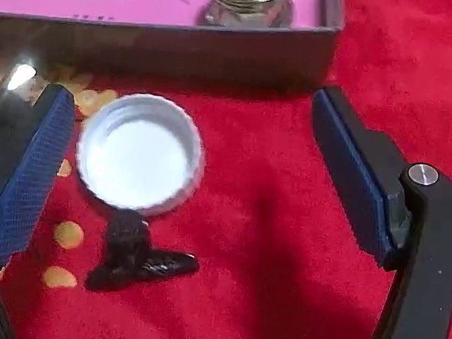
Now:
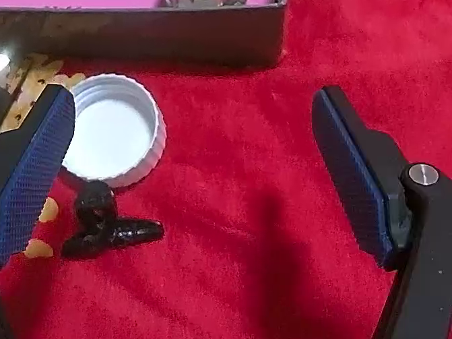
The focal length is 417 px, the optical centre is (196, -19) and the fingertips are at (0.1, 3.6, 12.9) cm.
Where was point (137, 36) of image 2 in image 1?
[174, 52]
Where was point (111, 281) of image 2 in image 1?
[139, 314]
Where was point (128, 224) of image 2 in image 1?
[160, 257]
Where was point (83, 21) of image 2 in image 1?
[115, 32]
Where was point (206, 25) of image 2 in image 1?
[250, 45]
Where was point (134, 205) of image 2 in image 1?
[167, 236]
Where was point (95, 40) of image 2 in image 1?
[129, 54]
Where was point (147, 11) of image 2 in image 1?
[186, 27]
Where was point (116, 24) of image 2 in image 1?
[150, 37]
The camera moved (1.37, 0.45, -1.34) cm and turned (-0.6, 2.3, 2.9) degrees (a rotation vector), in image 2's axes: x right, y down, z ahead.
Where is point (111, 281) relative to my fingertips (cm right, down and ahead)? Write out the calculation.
In image 1: (139, 314)
Lens distortion: too large to triangulate
Depth by eye ≈ 12.6 cm
Right of the camera ≈ -3.2 cm
Down from the camera ≈ 11.4 cm
From the fingertips = (right, down, depth) − fingertips = (-3.2, 11.4, 12.6) − (0.1, 3.6, 12.9) = (-3.3, 7.8, -0.3) cm
If I closed now, would that point be between the fingertips? no
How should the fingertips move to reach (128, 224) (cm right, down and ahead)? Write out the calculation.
In image 1: (160, 257)
Lens distortion: too large to triangulate
Depth by eye ≈ 14.0 cm
Right of the camera ≈ -2.6 cm
Down from the camera ≈ 9.4 cm
From the fingertips = (right, down, depth) − fingertips = (-2.6, 9.4, 14.0) − (0.1, 3.6, 12.9) = (-2.7, 5.8, 1.1) cm
If I closed now, would that point be between the fingertips? no
